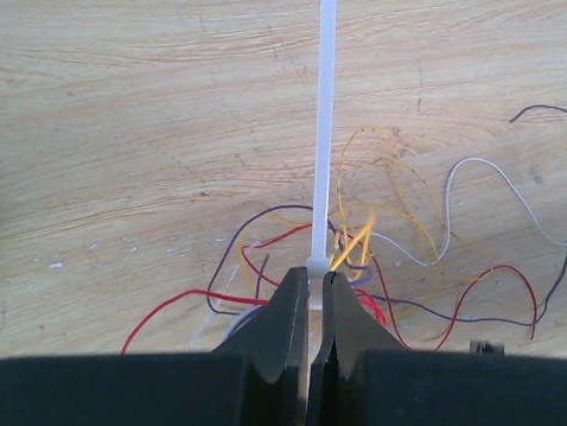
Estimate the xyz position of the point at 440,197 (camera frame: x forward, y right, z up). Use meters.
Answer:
(0.430, 0.149, 0.015)

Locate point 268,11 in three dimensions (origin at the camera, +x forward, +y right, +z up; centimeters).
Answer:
(43.2, -1.3, 18.4)

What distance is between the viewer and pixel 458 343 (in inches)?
15.67

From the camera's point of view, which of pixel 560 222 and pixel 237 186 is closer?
pixel 237 186

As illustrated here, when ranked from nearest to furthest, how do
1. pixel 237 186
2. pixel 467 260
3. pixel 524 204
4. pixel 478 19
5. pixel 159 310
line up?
pixel 159 310 → pixel 237 186 → pixel 467 260 → pixel 524 204 → pixel 478 19

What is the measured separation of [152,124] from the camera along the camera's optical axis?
1.243 feet

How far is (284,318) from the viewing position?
0.099m

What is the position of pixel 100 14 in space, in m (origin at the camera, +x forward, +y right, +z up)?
(0.390, -0.148, 0.160)

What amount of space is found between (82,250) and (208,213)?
3.71 inches

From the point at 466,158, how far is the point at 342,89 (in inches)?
5.55

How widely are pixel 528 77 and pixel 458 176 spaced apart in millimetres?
161

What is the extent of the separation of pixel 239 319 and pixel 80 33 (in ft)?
0.847

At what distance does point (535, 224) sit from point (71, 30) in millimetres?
455

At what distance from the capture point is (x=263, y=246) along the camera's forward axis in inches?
14.83

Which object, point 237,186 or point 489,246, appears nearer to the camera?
point 237,186

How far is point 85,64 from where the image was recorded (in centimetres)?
37.7

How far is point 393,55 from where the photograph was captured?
0.457m

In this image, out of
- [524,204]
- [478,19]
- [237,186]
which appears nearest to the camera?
[237,186]

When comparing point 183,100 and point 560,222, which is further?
point 560,222

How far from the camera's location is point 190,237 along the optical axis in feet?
1.193

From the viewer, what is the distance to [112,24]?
0.391m

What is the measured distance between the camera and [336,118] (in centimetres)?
42.1

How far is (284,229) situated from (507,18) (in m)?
0.364
